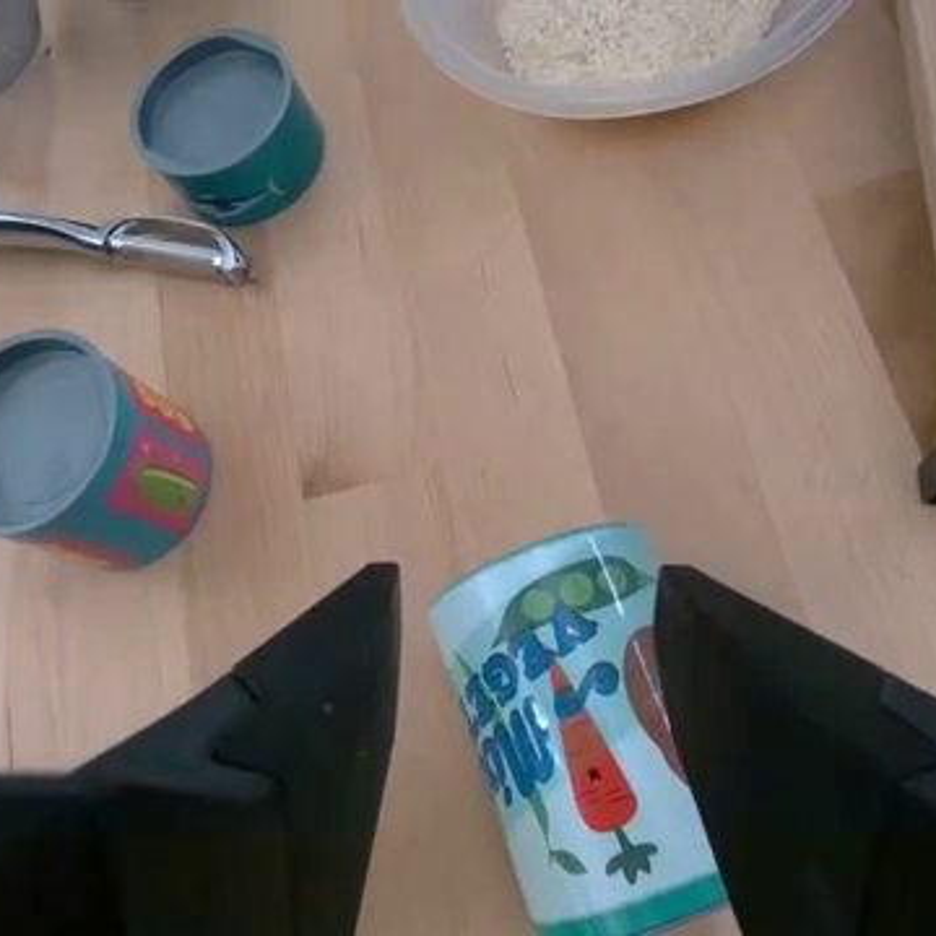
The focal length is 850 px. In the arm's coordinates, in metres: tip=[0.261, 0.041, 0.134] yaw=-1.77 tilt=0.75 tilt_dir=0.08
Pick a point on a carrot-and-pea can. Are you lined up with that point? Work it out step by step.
Carrot-and-pea can: pixel (544, 620)
Where the gripper would land if lowered vertically: (601, 682)
Error right in the image ~ -0.012 m
Error up in the image ~ 0.014 m
Image right, in the arm's axes = (cos(yaw), sin(yaw)) = (cos(-1.77), sin(-1.77)) = (-0.198, -0.980)
Image up, in the arm's axes = (-sin(yaw), cos(yaw)) = (0.980, -0.198)
Move = error right * image right + error up * image up = -0.012 * (-0.198, -0.980) + 0.014 * (0.980, -0.198) = (0.016, 0.009) m
Goal = tip + move = (0.261, 0.041) + (0.016, 0.009) = (0.277, 0.050) m
Distance to move = sqrt(0.016**2 + 0.009**2) = 0.018 m
Lined up (within 0.02 m)? 0.018 < 0.02, so yes
